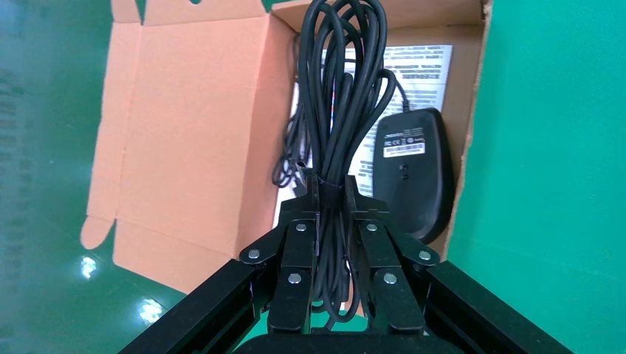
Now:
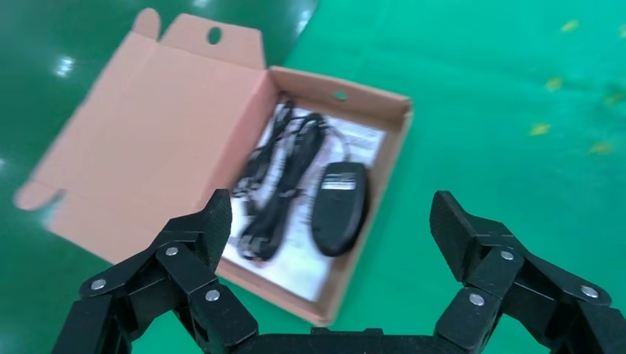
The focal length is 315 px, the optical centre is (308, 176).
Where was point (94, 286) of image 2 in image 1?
on the gripper
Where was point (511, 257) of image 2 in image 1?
on the gripper
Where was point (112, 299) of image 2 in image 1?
on the gripper
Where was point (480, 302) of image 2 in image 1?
on the gripper
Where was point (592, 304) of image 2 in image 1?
on the gripper
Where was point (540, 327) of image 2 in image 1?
on the gripper
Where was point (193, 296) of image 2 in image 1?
on the gripper
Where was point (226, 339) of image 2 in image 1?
on the gripper
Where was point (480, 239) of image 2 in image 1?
on the gripper
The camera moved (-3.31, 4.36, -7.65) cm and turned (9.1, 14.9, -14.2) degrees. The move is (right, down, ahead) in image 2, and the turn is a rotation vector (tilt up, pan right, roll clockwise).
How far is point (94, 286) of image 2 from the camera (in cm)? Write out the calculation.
In image 1: it moves with the camera, so can't triangulate
Depth by eye ≈ 9.4 cm
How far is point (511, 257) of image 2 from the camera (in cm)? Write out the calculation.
In image 1: it moves with the camera, so can't triangulate
Depth by eye ≈ 10.2 cm
